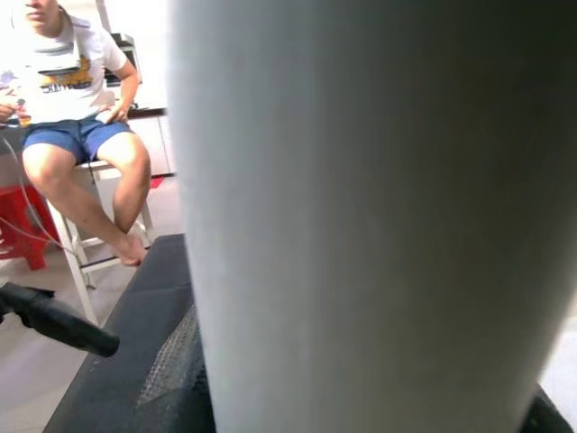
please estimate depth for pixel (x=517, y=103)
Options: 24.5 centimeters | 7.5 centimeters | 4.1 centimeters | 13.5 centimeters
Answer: 4.1 centimeters
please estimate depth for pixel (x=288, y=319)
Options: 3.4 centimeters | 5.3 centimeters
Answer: 5.3 centimeters
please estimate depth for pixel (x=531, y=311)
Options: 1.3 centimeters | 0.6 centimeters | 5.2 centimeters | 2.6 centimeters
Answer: 5.2 centimeters
